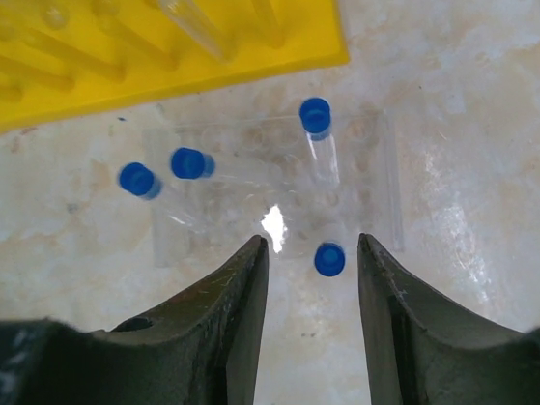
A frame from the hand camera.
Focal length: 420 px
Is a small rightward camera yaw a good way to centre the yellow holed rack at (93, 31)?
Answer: no
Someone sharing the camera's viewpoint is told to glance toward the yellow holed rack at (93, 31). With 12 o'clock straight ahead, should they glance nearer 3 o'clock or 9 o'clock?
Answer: 9 o'clock
